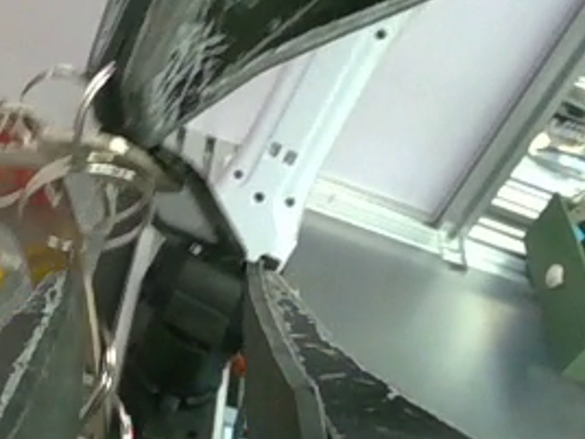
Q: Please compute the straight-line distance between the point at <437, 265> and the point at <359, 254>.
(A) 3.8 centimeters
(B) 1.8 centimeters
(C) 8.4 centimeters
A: C
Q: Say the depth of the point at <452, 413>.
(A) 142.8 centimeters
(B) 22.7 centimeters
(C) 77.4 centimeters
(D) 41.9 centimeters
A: C
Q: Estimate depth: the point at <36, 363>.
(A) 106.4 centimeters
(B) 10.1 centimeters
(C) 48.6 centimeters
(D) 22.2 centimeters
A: B
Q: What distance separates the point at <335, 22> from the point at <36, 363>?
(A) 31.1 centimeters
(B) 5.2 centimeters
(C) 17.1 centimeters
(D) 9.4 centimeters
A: D
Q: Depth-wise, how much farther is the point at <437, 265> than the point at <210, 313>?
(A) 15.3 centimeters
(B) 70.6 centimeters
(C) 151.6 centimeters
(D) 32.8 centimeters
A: D
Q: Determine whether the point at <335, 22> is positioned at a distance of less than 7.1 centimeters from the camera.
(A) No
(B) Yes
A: A
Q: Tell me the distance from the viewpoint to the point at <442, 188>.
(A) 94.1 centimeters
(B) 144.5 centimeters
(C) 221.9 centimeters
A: A
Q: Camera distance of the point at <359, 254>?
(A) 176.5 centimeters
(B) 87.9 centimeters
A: B
